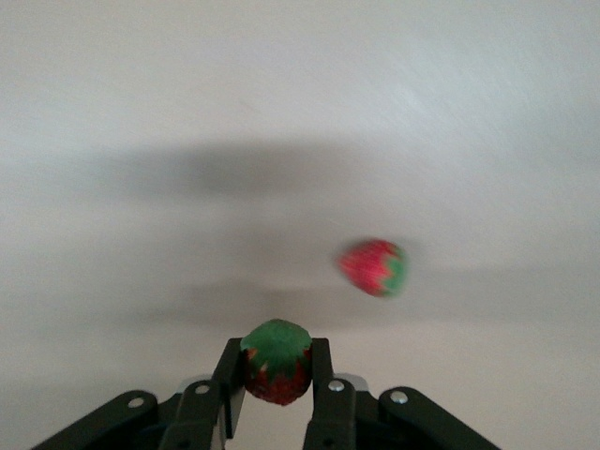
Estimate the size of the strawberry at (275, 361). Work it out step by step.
Actual size ≈ 3.2 cm
Opposite edges: (275, 402), (277, 319)
Apparent size = sqrt((277 - 275)^2 + (402 - 319)^2) = 83 px
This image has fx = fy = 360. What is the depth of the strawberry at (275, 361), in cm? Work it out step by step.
Depth = focal length * actual size / apparent size = 360 * 3.2 / 83 = 13.9 cm
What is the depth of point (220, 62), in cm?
19.7
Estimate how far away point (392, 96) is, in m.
0.194
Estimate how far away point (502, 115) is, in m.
0.191
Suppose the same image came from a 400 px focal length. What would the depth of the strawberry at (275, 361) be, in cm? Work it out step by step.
Depth = focal length * actual size / apparent size = 400 * 3.2 / 83 = 15.4 cm
